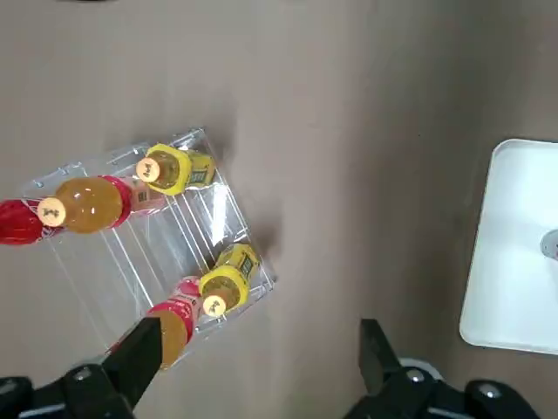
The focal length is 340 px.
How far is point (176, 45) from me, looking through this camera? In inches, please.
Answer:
23.0 inches
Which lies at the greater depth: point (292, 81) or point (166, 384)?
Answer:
point (166, 384)
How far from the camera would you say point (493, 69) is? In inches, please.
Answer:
22.4 inches
